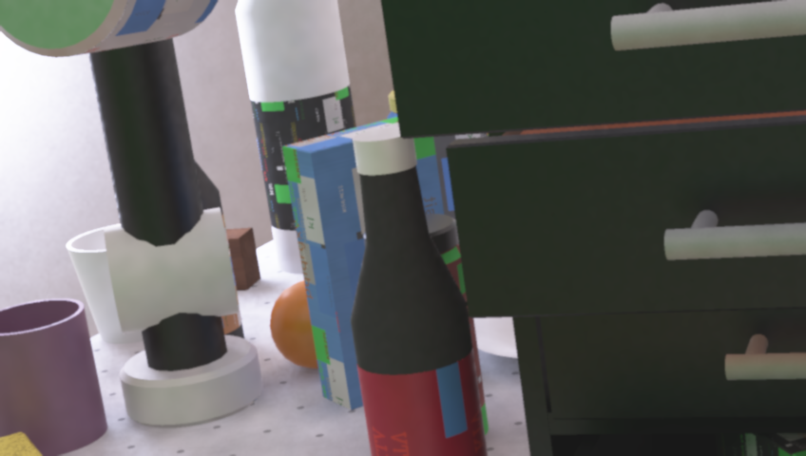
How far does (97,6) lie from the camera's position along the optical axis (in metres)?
0.688

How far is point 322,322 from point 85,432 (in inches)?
6.95

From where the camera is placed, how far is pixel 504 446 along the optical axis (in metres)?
1.012

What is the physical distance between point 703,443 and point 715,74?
1.372 feet

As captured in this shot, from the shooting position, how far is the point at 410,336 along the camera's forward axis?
2.670ft

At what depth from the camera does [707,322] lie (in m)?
0.740

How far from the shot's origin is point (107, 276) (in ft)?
4.273

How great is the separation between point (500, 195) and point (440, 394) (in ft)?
0.668

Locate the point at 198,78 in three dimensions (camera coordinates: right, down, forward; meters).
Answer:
(-0.257, -0.187, 2.069)

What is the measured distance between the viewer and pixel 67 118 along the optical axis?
6.101 ft

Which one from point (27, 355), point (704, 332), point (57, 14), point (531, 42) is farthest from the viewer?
point (27, 355)

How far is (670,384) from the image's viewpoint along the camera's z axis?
75.4cm

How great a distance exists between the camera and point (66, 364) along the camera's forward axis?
1.097m

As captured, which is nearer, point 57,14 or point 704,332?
point 57,14

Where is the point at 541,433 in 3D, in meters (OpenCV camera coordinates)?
(0.067, 0.099, 0.795)

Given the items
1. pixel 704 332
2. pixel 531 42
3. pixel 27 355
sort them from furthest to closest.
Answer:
pixel 27 355 → pixel 704 332 → pixel 531 42

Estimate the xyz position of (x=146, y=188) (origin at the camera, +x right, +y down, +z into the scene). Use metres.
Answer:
(-0.171, -0.026, 1.100)

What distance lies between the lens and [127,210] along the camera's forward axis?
1111 millimetres

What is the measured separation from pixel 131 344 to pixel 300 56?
0.926 ft

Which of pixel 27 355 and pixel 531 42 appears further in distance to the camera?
pixel 27 355

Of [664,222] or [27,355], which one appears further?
[27,355]

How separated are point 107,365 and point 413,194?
532 mm

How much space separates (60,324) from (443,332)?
0.368 metres
